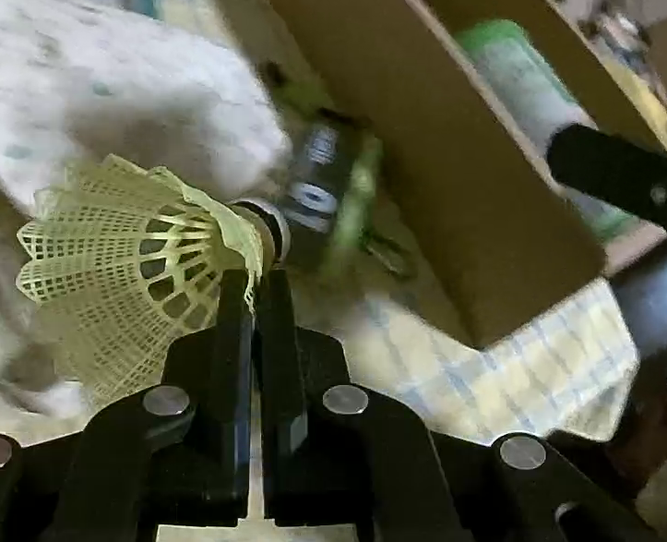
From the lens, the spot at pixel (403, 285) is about 12in away.
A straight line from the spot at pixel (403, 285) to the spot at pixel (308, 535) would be 6in long.
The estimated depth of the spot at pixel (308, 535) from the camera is 9in.
